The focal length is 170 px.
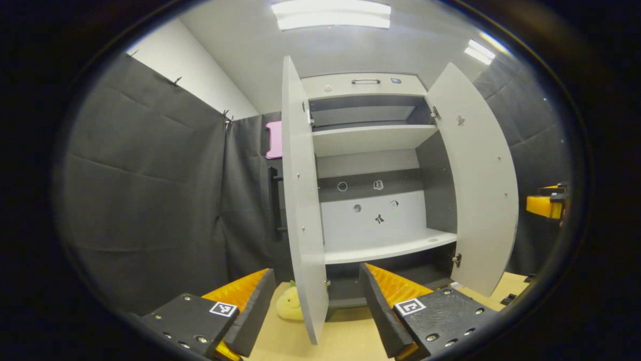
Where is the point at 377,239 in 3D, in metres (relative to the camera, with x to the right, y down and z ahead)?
(0.261, 0.305, 0.704)

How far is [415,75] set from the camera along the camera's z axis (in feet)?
1.754

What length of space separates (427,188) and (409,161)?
0.171m

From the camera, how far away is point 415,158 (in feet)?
2.427

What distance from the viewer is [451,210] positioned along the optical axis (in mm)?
488

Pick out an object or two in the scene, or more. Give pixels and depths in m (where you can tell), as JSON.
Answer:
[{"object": "wooden floor", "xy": [348, 342]}, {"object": "shoe cabinet", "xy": [372, 86], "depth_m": 0.539}, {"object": "yellow plush toy", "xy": [289, 304]}]

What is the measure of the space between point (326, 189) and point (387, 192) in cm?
28.0

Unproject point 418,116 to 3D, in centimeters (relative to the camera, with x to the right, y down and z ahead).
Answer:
(43.8, -32.2, 61.8)

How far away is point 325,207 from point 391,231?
33.7cm

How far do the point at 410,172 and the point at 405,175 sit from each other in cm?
3.3

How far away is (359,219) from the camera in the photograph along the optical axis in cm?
72.4

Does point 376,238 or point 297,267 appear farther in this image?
point 376,238

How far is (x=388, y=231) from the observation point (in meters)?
0.706

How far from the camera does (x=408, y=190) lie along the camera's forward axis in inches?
28.51

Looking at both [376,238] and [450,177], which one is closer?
[450,177]

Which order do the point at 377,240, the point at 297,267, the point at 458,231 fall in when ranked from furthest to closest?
the point at 377,240 > the point at 458,231 > the point at 297,267

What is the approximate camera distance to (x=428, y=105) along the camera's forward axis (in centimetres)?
52.1

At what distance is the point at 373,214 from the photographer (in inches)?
28.46
